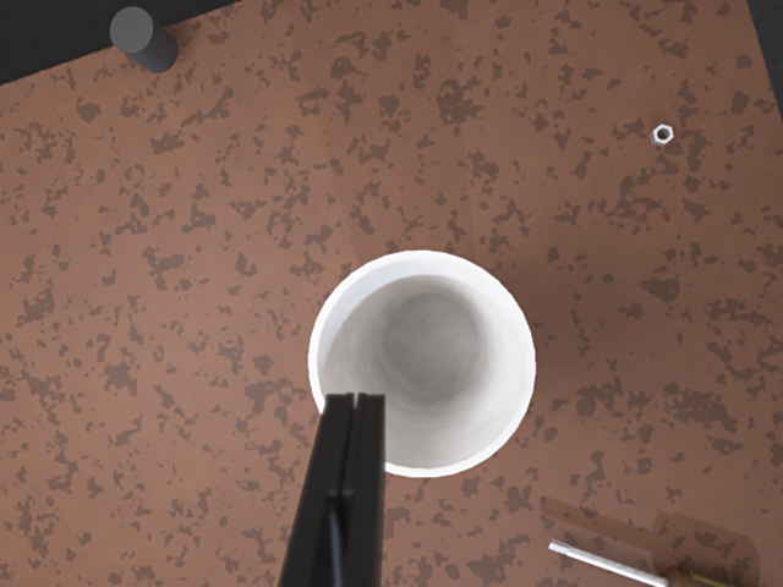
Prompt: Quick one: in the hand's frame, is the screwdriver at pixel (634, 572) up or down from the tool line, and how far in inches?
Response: Down 7 inches

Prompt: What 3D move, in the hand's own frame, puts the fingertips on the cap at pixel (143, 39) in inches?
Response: Left 6 inches; up 4 inches; forward 9 inches

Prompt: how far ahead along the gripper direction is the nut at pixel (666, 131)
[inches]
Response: ~8 inches

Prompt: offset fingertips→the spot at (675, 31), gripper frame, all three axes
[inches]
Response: Right 6 inches; up 4 inches; forward 9 inches

